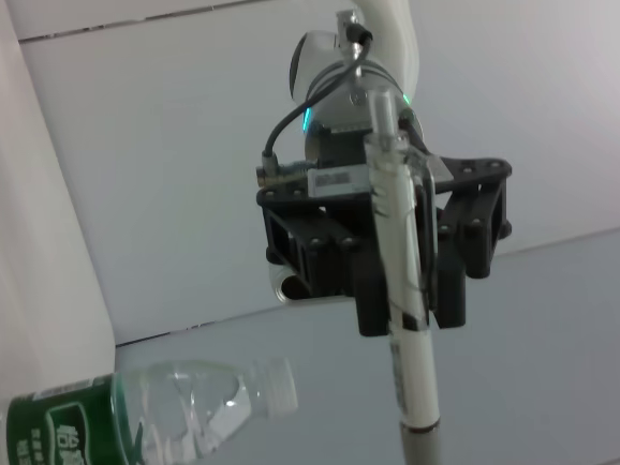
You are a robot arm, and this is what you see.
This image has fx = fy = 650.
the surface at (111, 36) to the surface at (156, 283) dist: 31.5 cm
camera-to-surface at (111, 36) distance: 73.4 cm
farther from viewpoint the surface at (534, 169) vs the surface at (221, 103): the surface at (534, 169)
